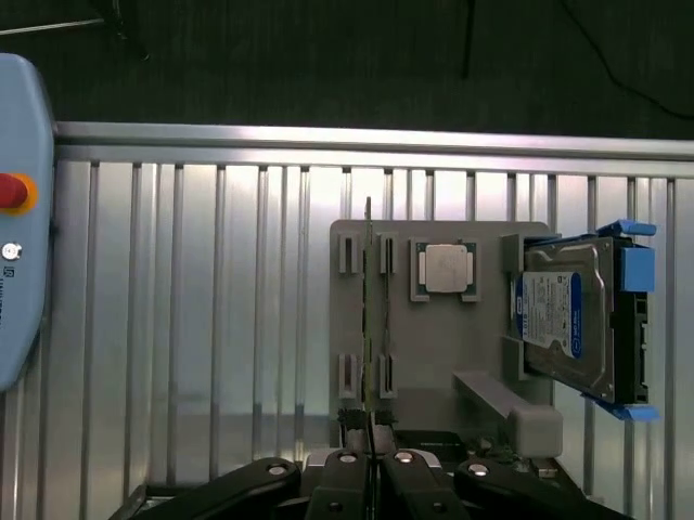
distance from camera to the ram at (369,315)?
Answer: 39 cm.
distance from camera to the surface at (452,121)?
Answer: 128 cm.
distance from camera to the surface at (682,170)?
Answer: 42 cm.
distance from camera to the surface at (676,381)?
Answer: 41 cm.
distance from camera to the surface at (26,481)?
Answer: 39 cm.
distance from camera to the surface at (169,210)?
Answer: 40 cm.
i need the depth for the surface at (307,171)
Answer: 41 cm.
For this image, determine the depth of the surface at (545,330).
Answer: 33 cm.
